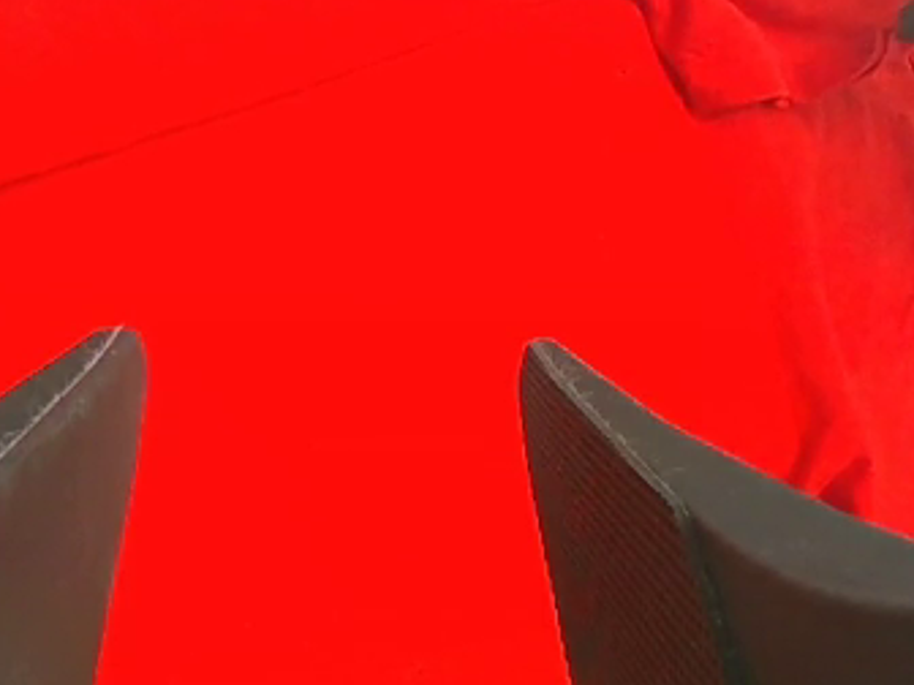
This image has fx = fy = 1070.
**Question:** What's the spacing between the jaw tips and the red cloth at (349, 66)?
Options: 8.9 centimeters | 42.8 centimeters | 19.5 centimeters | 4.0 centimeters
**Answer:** 19.5 centimeters

